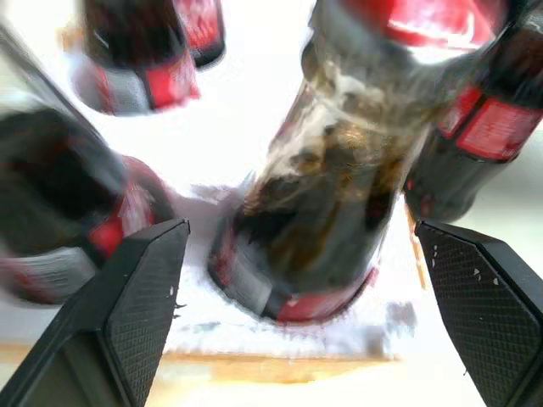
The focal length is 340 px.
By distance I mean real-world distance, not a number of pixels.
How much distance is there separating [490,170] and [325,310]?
0.538ft

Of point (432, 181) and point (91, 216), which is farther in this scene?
point (432, 181)

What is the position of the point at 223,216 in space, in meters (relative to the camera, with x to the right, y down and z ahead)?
(-0.018, 0.004, 0.126)

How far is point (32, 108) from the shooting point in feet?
0.26

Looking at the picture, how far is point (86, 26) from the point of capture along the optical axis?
0.464 feet

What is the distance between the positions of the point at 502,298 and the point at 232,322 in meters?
0.07

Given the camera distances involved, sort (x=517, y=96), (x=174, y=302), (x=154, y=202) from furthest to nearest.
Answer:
(x=517, y=96) → (x=154, y=202) → (x=174, y=302)

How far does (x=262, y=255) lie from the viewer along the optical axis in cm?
10.1

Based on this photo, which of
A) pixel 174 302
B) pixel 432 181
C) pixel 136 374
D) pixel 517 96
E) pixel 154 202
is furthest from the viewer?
pixel 432 181

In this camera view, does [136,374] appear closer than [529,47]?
Yes

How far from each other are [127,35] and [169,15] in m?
0.02

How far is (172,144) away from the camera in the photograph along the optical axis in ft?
0.50

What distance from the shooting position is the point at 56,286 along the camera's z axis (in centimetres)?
10.2

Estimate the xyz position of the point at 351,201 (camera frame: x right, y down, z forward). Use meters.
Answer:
(0.021, -0.001, 0.088)

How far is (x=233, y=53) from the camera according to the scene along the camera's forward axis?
0.23 m

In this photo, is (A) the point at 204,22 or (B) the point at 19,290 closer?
(B) the point at 19,290

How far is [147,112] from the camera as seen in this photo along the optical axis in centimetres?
16.3

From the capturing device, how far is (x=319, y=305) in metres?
0.11

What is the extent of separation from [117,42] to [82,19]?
16mm

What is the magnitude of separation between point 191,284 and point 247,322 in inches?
0.91

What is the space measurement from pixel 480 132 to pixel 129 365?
20.4 centimetres

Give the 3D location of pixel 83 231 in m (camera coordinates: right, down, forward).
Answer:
(-0.056, 0.008, 0.098)

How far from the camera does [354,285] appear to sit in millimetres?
110
